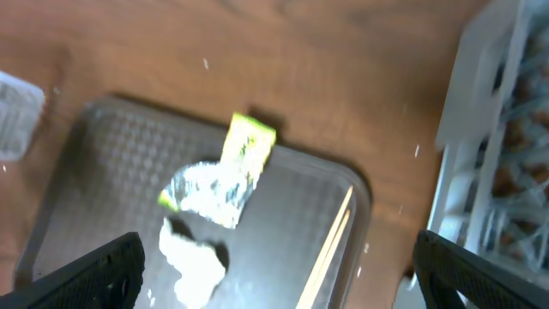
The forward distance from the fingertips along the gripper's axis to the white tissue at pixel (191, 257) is 0.175m.
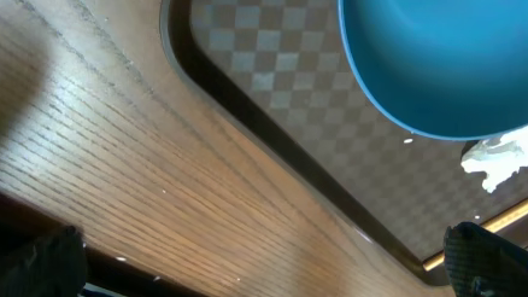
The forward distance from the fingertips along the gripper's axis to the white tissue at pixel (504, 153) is 0.174m.
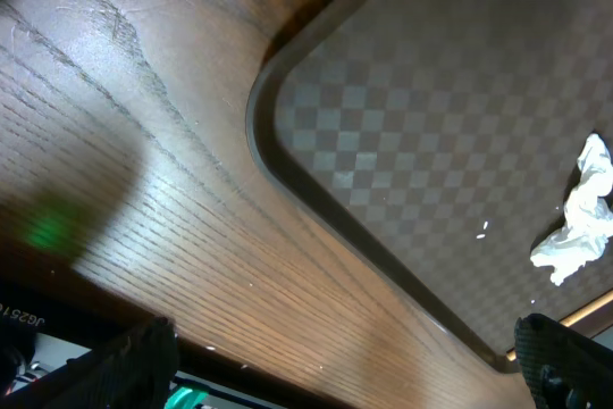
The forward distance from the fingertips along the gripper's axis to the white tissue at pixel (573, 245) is 0.175m.
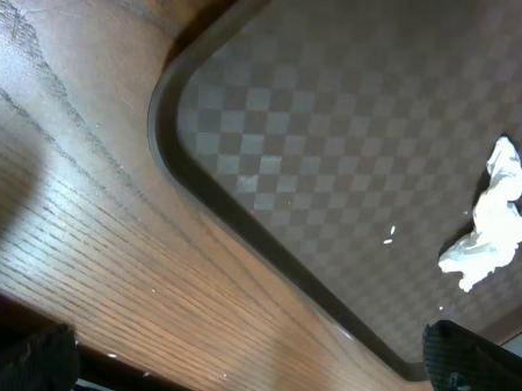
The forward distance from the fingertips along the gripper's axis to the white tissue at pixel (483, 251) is 0.172m.
